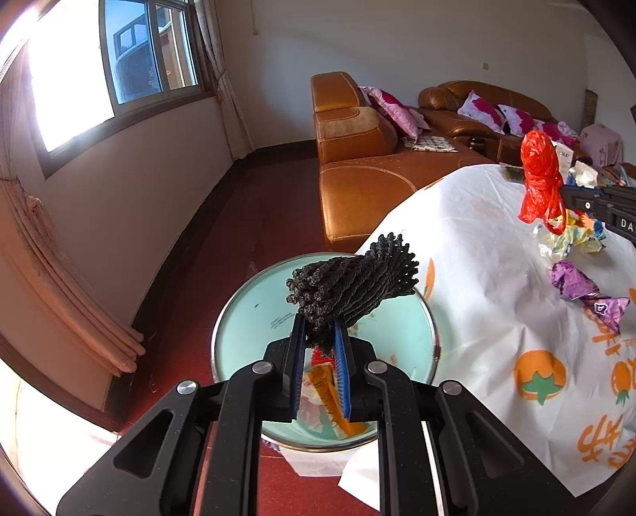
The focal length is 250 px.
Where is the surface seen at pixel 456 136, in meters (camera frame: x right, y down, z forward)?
(1.096, -0.990, 1.539)

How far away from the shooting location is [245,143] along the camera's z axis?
2257mm

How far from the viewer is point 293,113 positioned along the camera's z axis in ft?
7.454

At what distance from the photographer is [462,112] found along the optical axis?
67.30 inches

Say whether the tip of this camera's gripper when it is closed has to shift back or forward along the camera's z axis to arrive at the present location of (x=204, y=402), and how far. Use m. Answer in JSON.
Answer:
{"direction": "back", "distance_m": 0.067}

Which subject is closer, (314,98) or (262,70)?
(314,98)

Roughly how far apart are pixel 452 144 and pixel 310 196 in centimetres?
108.4

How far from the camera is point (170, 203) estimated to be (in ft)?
4.242

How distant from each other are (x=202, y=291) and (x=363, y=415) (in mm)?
1256

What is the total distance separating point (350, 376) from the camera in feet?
0.245

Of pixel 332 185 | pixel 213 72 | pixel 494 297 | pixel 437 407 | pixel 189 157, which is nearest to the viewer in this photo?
pixel 437 407

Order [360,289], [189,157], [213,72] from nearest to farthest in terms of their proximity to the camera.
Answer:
[360,289], [189,157], [213,72]

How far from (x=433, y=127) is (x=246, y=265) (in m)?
1.916

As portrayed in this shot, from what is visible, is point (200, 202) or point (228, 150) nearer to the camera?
point (200, 202)

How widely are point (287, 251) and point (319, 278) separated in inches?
48.35

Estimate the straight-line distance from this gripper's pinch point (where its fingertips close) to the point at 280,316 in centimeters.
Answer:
21.8

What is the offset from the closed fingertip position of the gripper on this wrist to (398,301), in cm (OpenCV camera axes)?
(9.2, 1.1, 13.6)

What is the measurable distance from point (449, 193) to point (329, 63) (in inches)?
96.85

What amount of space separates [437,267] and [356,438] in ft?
0.723

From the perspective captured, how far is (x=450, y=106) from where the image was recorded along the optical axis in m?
1.810

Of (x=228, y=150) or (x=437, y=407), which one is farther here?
(x=228, y=150)

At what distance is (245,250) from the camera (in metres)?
1.384

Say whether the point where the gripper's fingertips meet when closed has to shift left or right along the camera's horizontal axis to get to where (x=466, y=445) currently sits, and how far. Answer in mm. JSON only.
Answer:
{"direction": "right", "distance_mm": 37}

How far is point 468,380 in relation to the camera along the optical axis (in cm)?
18.0

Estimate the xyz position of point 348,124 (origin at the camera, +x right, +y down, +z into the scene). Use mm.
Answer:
(149, -680, 1082)

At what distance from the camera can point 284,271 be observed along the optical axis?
0.306 meters

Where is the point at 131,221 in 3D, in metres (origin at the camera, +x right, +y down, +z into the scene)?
(-0.923, -0.194, 0.946)
